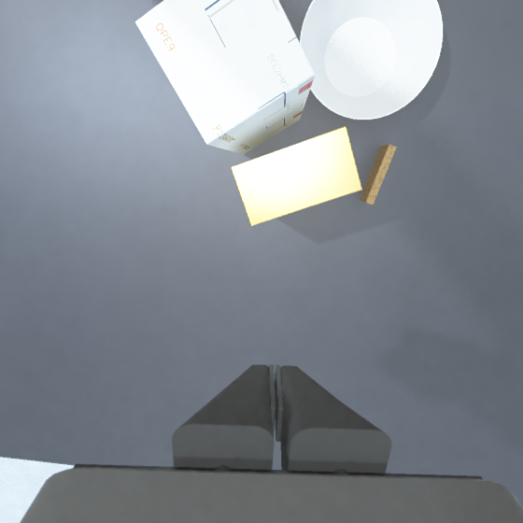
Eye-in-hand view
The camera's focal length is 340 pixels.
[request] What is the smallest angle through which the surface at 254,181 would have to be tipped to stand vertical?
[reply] 90 deg.
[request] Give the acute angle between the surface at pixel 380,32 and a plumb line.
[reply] 90 deg.
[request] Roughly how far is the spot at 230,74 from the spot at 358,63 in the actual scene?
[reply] 8 in.
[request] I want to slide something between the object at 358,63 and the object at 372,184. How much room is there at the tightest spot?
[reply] 1 in.
